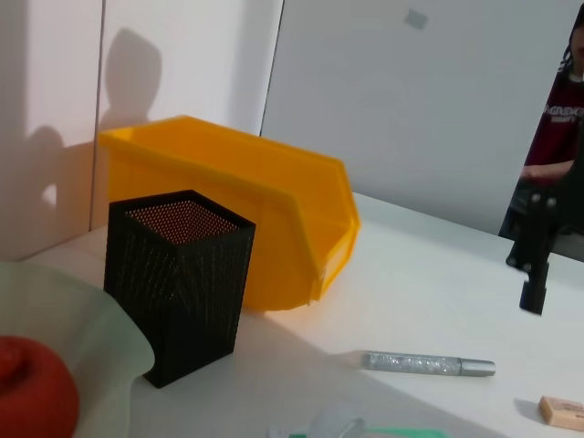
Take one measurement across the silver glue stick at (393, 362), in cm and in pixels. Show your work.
True size ≈ 13.5 cm
Edge pixels: (334, 358), (496, 370)
Size in pixels = √((496 - 334)² + (370 - 358)²) = 162 px
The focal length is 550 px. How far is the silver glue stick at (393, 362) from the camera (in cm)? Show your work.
Depth = focal length · true size / size in pixels = 550 · 13.5 / 162 = 45.8 cm
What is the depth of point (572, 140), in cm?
202.5
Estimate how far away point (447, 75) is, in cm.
78.3
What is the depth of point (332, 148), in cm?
87.1
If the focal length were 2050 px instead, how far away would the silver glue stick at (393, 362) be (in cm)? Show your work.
Depth = focal length · true size / size in pixels = 2050 · 13.5 / 162 = 170.8 cm
